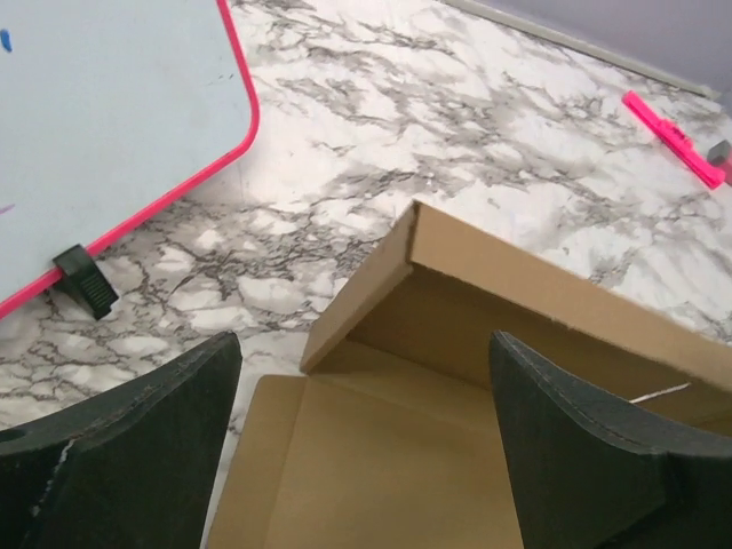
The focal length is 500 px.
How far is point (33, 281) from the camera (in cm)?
21.3
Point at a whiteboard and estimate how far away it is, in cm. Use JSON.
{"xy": [77, 102], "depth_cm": 21.0}
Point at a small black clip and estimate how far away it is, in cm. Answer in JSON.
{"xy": [84, 283], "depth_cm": 21.9}
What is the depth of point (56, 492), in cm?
6.6
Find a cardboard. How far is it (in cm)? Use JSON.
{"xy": [370, 466], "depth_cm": 27.5}
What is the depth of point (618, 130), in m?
0.565
